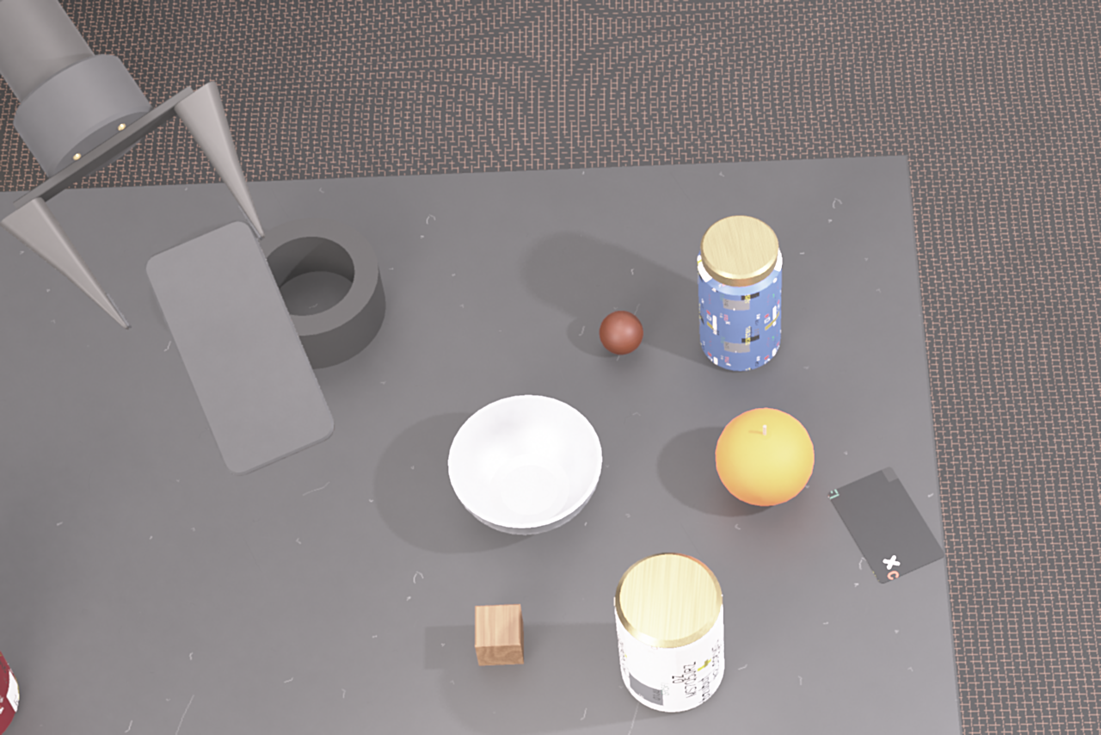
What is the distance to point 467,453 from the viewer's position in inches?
74.56

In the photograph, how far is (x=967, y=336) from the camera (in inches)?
119.29

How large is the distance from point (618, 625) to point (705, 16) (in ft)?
5.68

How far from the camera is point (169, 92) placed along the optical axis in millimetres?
3326

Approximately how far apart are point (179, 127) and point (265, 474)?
1.45 m

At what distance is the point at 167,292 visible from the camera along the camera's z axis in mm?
1591

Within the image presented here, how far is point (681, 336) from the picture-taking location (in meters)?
1.97

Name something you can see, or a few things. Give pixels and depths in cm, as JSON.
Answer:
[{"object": "block", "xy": [499, 634], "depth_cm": 180.3}, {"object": "card", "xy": [886, 525], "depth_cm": 186.6}]

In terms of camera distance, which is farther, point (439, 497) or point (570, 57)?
point (570, 57)

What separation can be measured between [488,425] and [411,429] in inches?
2.87

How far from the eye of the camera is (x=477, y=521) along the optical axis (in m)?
1.89

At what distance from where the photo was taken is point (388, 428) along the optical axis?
6.377 ft

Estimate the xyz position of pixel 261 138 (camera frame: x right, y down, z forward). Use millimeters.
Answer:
(-378, -299, 3273)

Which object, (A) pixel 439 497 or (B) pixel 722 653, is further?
(A) pixel 439 497

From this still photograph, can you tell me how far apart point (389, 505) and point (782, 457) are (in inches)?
11.95

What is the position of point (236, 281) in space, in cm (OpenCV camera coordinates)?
(-19.9, -5.5, 159.1)

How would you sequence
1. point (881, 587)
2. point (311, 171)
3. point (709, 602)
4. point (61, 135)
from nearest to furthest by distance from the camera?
point (61, 135) < point (709, 602) < point (881, 587) < point (311, 171)

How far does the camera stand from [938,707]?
1784mm
